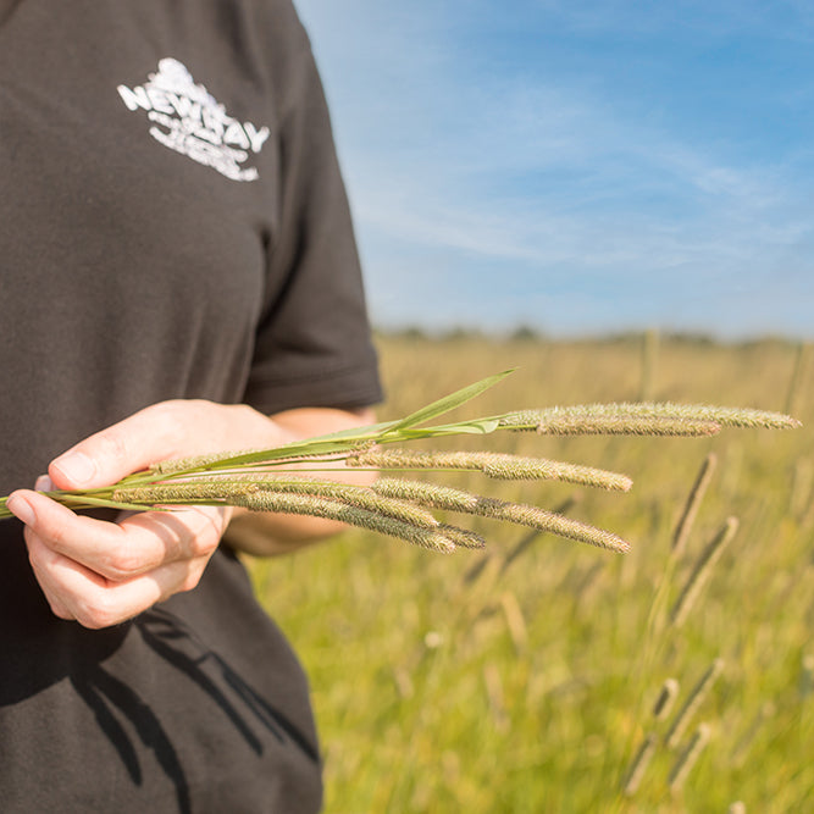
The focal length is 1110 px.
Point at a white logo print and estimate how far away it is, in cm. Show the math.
Position in the image: (195, 121)
Opposite edges: (122, 84), (256, 173)
Size in the image = sqrt((256 - 122)**2 + (173 - 84)**2) = 161 px
Actual size ~ 9.6 cm
Depth = focal length * actual size / size in the image = 1110 * 9.6 / 161 = 66.2 cm
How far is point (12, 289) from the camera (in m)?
0.58
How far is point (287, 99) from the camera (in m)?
0.71
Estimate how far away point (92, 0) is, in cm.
64.3
